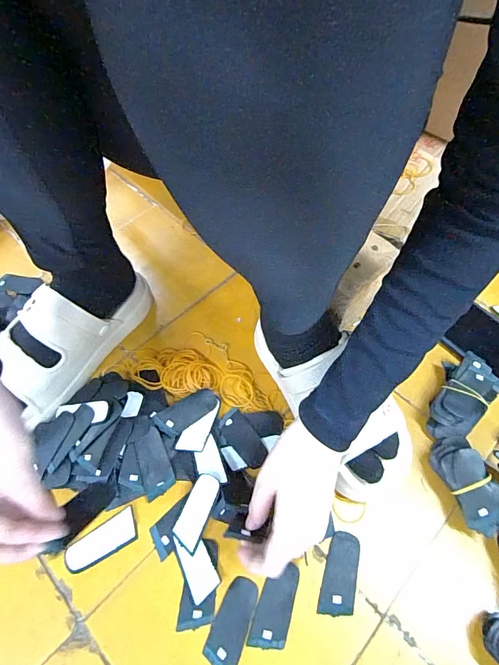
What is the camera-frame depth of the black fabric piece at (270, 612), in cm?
36.7
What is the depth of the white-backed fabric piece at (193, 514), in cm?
39.9
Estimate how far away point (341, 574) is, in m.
0.379
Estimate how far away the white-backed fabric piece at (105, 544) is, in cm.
39.1
